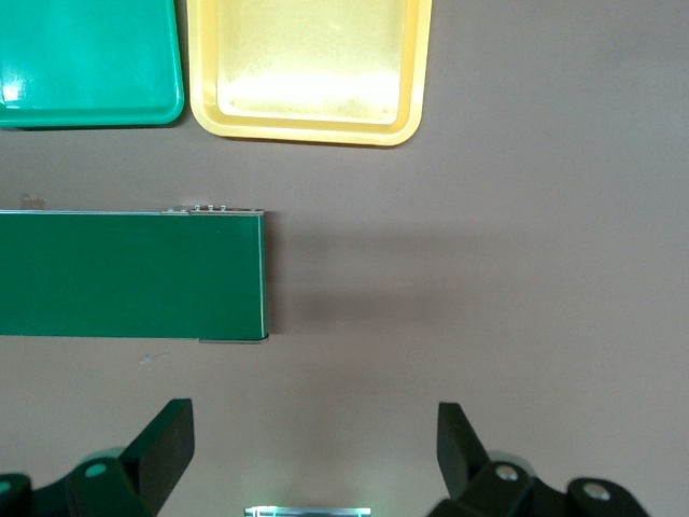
What's the depth to the spot at pixel 531,198 (centimeters)?
52.9 centimetres
Find the distance between the spot at pixel 342,324 and the camera. (Unit: centimeters)
57.1 centimetres
What's the camera's distance to the spot at pixel 424,281 (centimeters)?
55.5 centimetres
